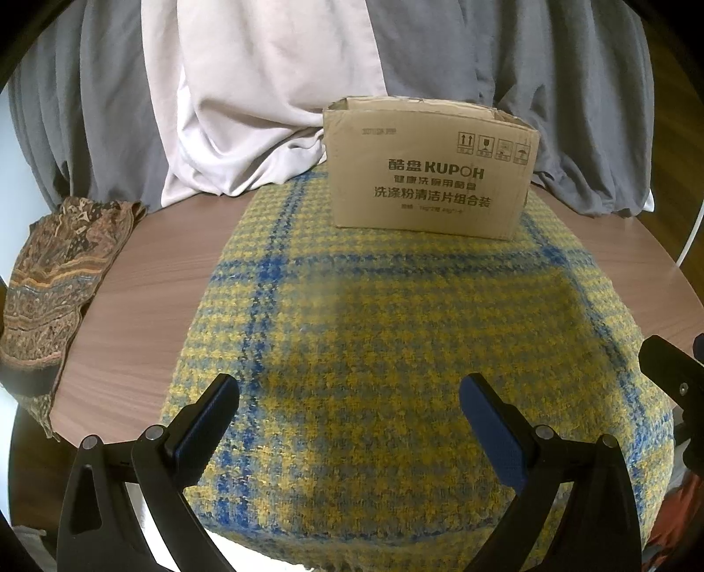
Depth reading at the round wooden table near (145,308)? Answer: 27.6 cm
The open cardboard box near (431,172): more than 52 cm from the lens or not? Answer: nope
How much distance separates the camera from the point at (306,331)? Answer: 23.3 cm
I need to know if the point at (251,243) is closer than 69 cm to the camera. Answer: yep
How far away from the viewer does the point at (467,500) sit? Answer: 12.8 cm
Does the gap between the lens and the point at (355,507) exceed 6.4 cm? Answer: yep
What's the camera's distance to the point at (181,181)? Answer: 46.3 cm
